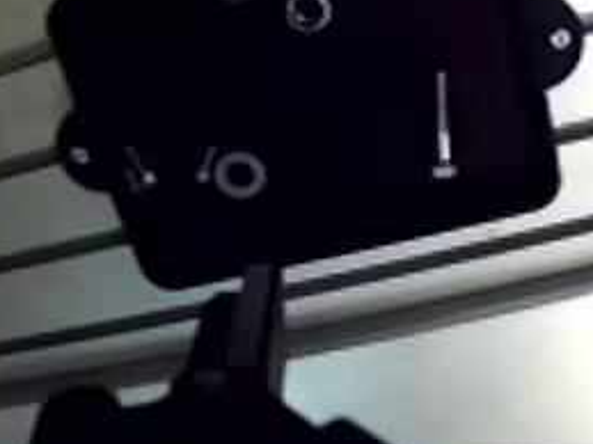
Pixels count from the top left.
How far are the black tray near (365,88) and point (90,296) from each other? A rough figure will do. Answer: In the real scene, the black tray near (365,88) and point (90,296) are separated by 182 mm, point to point.
Depth estimate for the washer near (234,170), please. A rough figure will do. Answer: In this image, the depth of the washer near (234,170) is roughly 400 mm.
Depth of point (488,365) from the viewer? A rough figure will do. Answer: Point (488,365) sits 439 mm from the camera.
